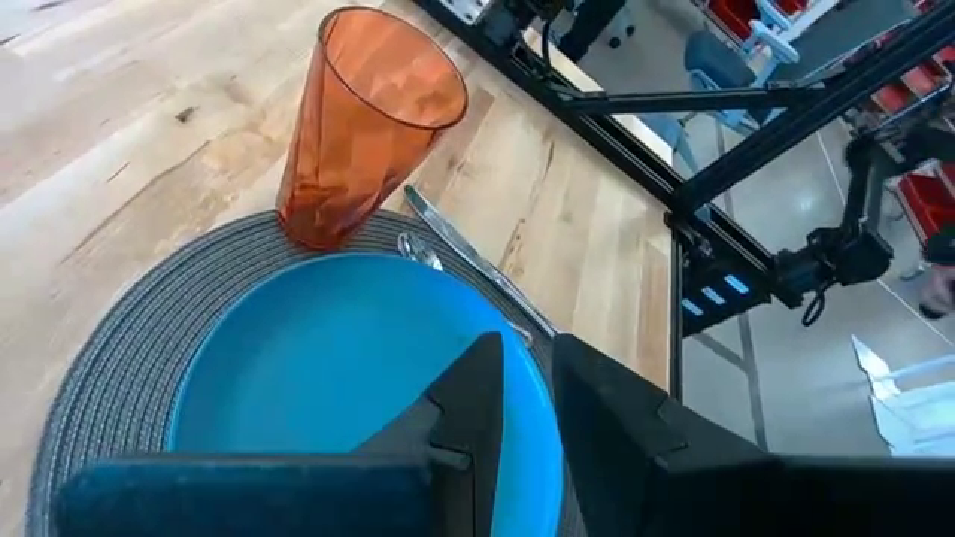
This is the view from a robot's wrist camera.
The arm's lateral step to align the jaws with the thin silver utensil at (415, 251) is 6.9 cm to the left.
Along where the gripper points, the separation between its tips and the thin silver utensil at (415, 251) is 30.8 cm.
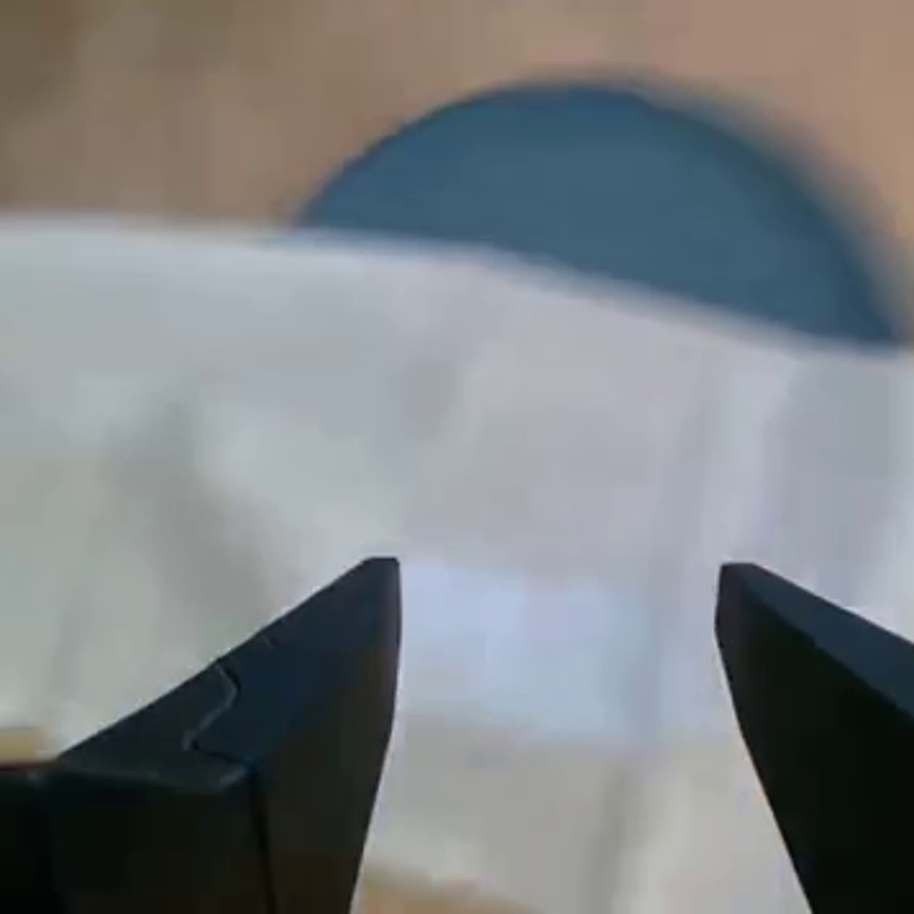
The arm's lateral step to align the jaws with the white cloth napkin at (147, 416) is 15.1 cm to the left.
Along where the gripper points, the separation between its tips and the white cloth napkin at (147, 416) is 22.9 cm.
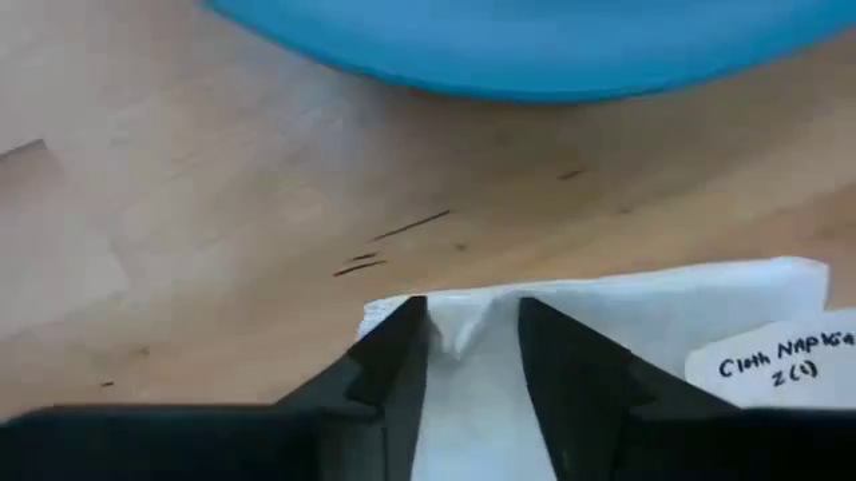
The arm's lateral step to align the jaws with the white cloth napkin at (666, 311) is 5.1 cm to the right.
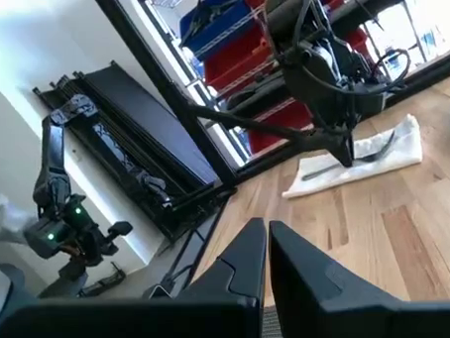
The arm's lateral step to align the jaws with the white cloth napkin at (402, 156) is 23.0 cm to the right.
